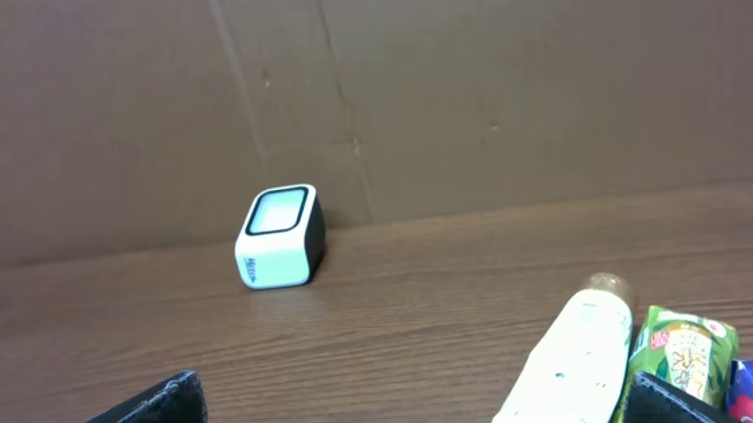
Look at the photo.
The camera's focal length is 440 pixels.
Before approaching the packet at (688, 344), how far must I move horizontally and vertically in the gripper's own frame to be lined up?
right 17.0cm and down 10.0cm
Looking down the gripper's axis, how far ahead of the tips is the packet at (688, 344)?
14.4cm
